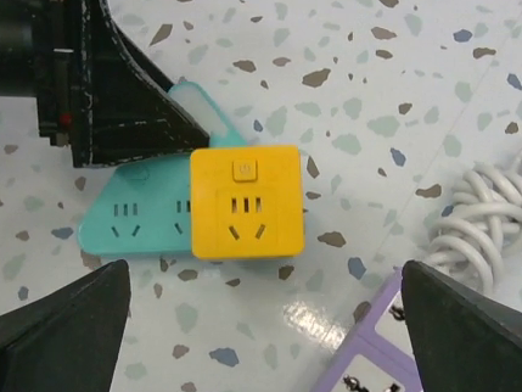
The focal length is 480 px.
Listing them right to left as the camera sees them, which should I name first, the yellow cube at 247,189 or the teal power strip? the yellow cube
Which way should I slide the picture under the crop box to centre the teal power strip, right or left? right
